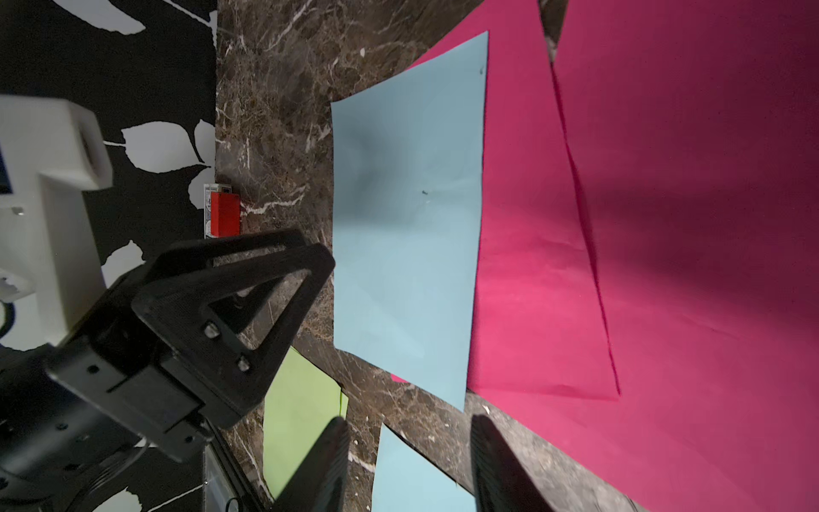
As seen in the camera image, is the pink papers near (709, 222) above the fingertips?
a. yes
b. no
a
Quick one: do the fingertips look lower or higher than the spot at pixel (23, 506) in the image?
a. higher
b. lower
a
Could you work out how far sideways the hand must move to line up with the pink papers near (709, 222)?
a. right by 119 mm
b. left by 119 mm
a
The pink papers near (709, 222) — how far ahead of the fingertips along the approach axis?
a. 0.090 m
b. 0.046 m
b
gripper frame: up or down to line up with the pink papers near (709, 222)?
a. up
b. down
a
